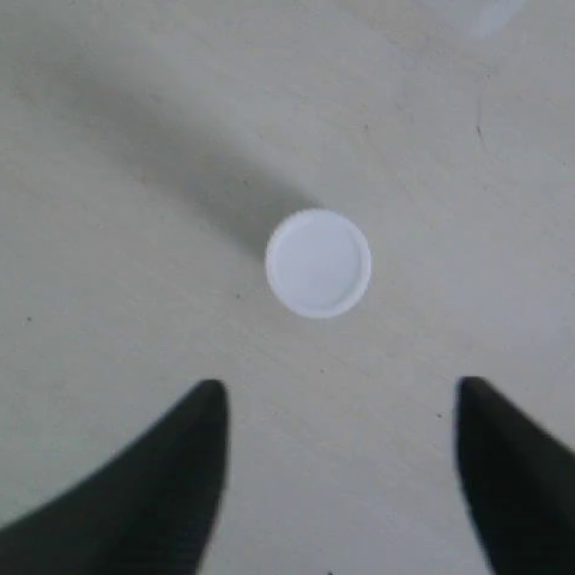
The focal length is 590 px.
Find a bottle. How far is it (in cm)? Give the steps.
Location: (318, 262)
Endpoints: (318, 209), (318, 318)
Size in pixels = 318 − 209 = 109 px
Physical size ≈ 3.7 cm
Distance from the camera = focal length × physical size / size in pixels = 590 × 3.7 / 109 = 20.0 cm
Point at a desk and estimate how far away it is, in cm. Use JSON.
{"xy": [564, 179], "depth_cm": 26.6}
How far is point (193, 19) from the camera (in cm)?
26.1
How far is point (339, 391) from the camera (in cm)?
26.9
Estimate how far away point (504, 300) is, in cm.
26.8
